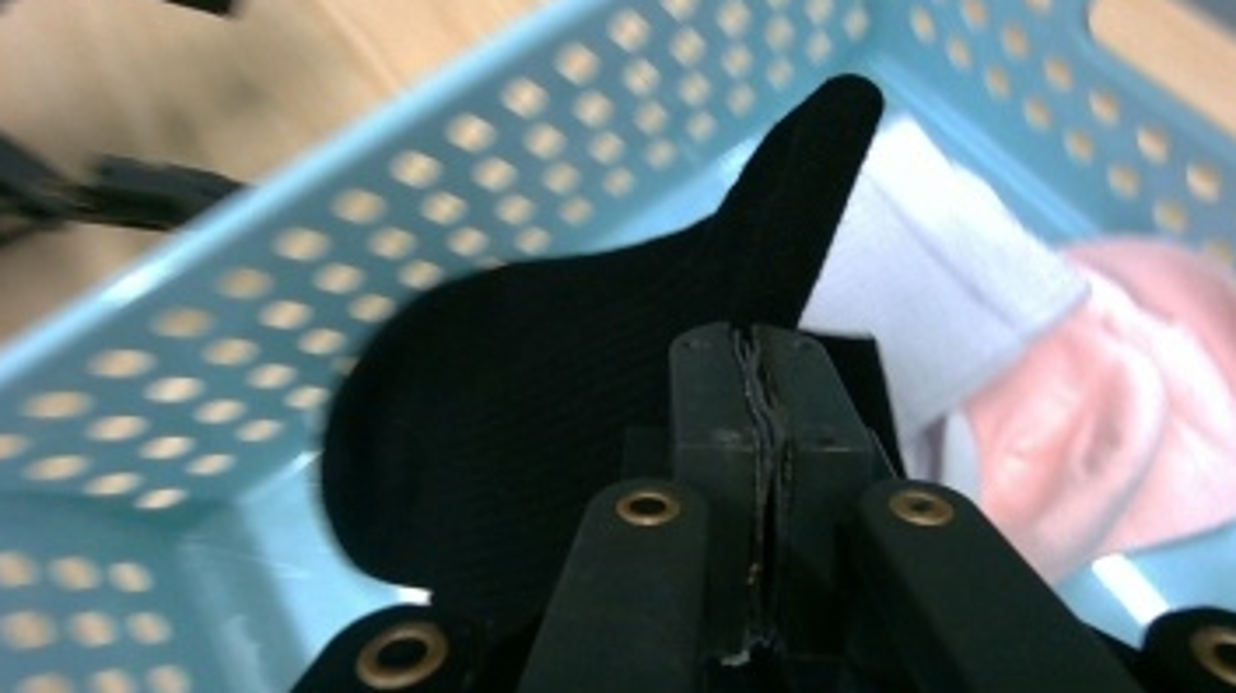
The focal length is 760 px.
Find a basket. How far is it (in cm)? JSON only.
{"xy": [148, 589], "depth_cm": 19.3}
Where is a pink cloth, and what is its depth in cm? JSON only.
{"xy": [1136, 428], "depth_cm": 17.4}
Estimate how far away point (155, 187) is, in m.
0.217
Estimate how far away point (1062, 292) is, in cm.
17.5
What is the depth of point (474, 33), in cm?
28.4
